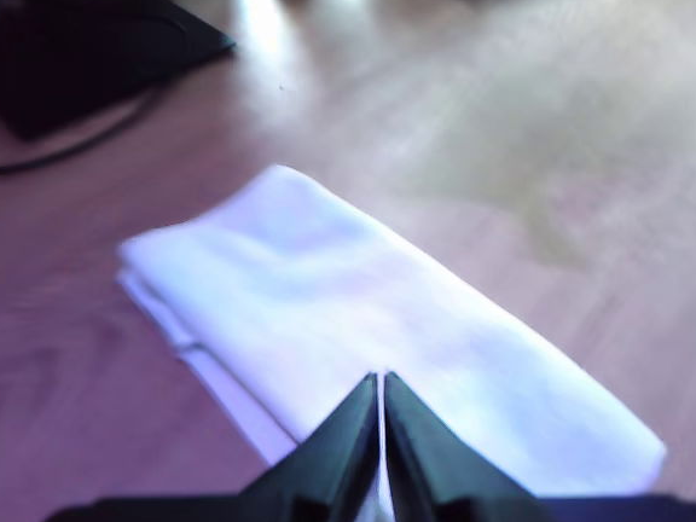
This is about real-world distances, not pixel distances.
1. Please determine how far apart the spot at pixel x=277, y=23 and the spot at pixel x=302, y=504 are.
19.7 inches
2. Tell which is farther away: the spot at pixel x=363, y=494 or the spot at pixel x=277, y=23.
the spot at pixel x=277, y=23
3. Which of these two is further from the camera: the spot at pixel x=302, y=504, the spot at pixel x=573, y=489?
the spot at pixel x=573, y=489
